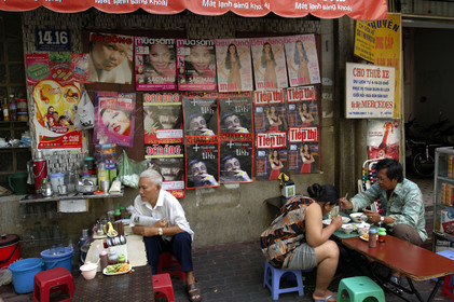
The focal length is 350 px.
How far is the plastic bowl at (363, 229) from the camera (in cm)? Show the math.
Edge pixels: (356, 225), (370, 225)
True size ≈ 10.8 cm
Size in the image = 370 − 356 = 14 px
Distance = focal length × true size / size in the image = 350 × 10.8 / 14 = 270.0 cm
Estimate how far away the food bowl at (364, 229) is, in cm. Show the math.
Edge pixels: (356, 225), (370, 225)
True size ≈ 10.8 cm
Size in the image = 370 − 356 = 14 px
Distance = focal length × true size / size in the image = 350 × 10.8 / 14 = 270.0 cm
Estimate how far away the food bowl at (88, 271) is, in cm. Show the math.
Edge pixels: (79, 269), (97, 269)
True size ≈ 10.3 cm
Size in the image = 97 − 79 = 18 px
Distance = focal length × true size / size in the image = 350 × 10.3 / 18 = 200.3 cm
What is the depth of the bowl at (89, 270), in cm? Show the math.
Edge pixels: (79, 269), (97, 269)
True size ≈ 10.3 cm
Size in the image = 97 − 79 = 18 px
Distance = focal length × true size / size in the image = 350 × 10.3 / 18 = 200.3 cm
